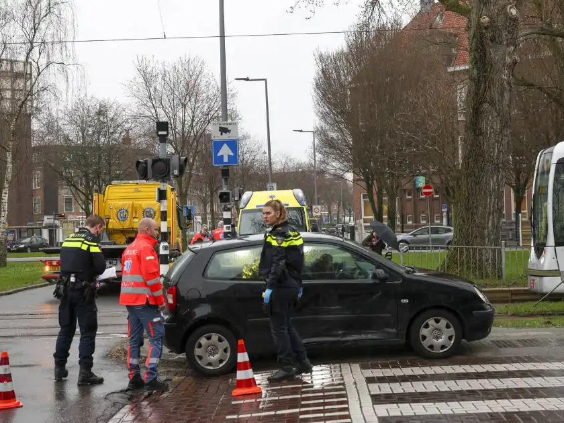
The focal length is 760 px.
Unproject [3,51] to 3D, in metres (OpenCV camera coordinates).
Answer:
(-11.46, -6.60, 31.31)

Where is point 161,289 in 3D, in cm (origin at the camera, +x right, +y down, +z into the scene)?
(-125, 81, 791)

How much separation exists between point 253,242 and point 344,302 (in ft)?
4.06

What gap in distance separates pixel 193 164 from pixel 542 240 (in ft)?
115

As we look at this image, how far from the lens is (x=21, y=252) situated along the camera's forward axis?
58.9m

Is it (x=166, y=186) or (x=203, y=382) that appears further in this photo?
(x=166, y=186)

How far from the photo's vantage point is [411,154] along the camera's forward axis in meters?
36.8

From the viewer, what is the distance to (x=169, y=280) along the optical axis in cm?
878

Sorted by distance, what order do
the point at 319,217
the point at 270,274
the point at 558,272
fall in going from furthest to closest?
the point at 319,217, the point at 558,272, the point at 270,274

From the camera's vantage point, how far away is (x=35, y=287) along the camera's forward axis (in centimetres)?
2279

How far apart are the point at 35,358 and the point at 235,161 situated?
657 cm

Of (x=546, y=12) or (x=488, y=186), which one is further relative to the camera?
(x=546, y=12)

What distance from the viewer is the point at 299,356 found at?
26.0ft

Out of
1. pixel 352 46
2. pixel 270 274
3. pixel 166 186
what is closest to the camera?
pixel 270 274

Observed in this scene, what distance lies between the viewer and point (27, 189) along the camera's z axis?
6628 cm

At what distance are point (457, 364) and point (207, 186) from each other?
56488 millimetres

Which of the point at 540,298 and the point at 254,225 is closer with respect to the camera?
the point at 540,298

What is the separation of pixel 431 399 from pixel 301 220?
12.9 meters

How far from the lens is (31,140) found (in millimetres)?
39409

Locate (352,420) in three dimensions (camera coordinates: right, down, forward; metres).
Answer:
(0.57, 1.67, 6.09)

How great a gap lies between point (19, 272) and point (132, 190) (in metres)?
7.25

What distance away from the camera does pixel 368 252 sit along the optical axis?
28.8ft

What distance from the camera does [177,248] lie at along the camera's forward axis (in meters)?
23.3
